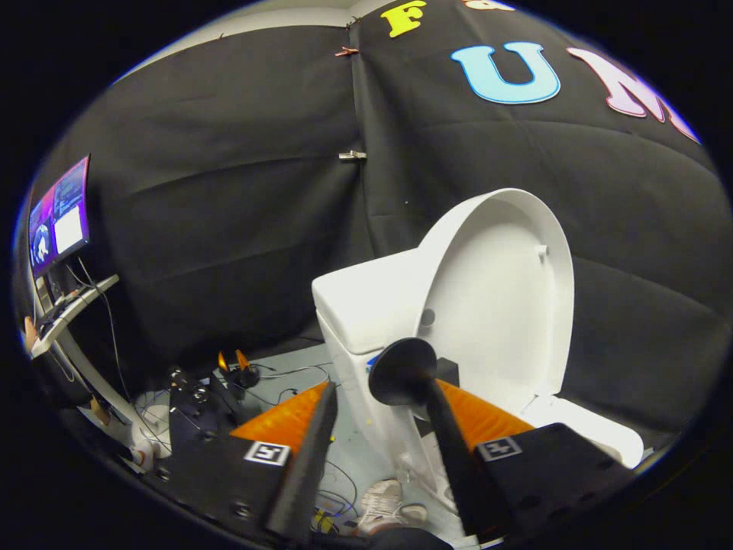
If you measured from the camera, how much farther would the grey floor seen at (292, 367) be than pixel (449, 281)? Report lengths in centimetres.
94.1
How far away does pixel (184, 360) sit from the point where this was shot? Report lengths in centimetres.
81.9
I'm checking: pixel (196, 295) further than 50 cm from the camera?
Yes.
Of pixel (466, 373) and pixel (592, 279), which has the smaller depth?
pixel (466, 373)
